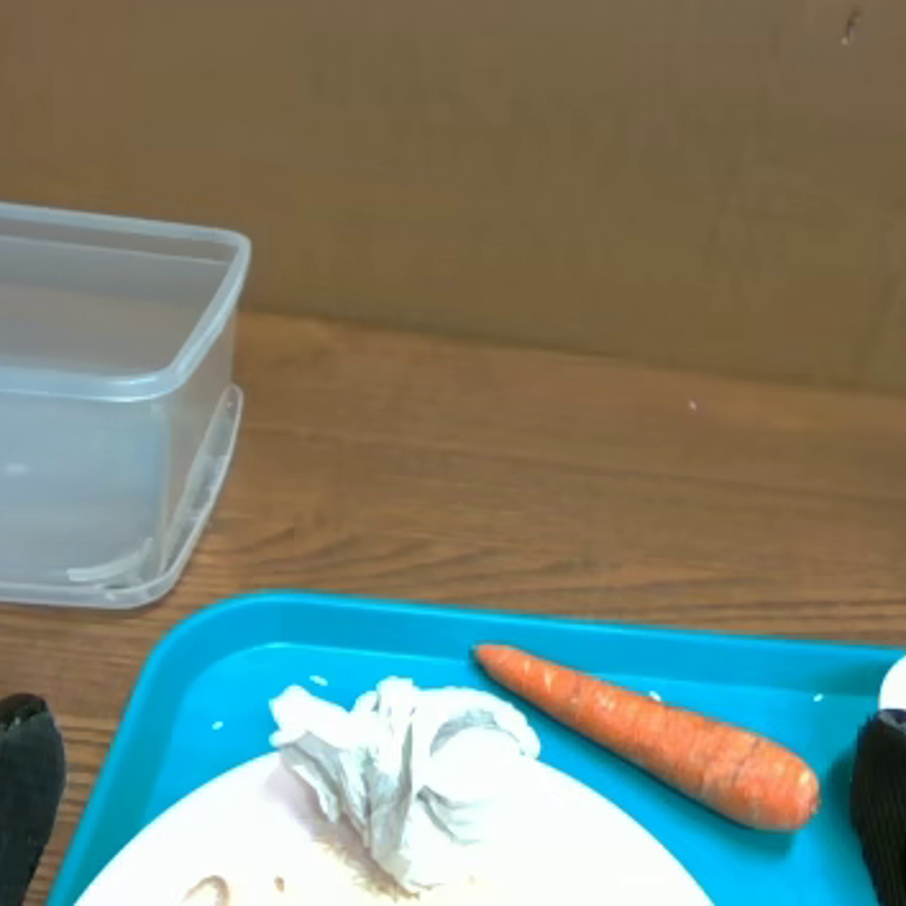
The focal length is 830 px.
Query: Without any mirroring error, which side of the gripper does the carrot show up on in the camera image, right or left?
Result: right
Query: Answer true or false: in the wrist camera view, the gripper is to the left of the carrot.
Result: true
